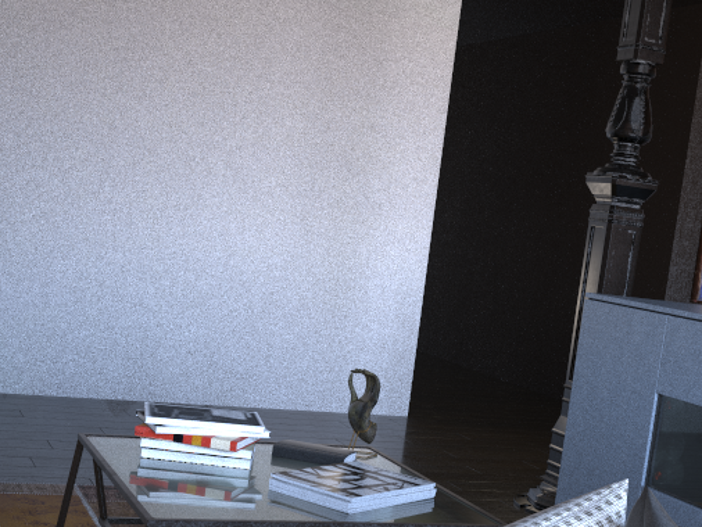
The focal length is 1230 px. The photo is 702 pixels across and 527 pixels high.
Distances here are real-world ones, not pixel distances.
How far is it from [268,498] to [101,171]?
3503 mm

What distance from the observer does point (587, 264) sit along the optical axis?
4.59 meters

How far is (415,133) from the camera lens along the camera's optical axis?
6286mm

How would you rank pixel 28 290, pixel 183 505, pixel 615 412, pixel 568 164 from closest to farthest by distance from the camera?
pixel 183 505
pixel 615 412
pixel 28 290
pixel 568 164

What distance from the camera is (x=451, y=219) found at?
956 cm

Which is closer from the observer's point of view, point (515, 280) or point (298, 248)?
point (298, 248)

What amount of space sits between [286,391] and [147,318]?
31.3 inches

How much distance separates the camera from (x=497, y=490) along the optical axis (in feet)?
15.8

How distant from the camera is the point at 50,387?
5720 mm

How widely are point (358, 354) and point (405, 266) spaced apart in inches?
20.1

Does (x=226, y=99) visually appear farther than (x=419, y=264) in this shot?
No

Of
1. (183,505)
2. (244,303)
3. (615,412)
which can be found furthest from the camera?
(244,303)

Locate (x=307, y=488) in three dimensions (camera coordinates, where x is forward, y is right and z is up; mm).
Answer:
(2524, -91, -466)

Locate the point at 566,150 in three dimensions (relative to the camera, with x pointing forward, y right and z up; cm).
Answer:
(810, 142, 74)

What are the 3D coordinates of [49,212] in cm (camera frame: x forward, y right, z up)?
(566, -136, 22)

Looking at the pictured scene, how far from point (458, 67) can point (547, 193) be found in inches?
73.7

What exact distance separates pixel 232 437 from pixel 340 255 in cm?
348

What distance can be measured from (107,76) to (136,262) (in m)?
0.85

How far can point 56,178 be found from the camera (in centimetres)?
566

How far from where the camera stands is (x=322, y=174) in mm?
6124

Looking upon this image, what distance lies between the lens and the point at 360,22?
20.1ft

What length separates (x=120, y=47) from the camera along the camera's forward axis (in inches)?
225
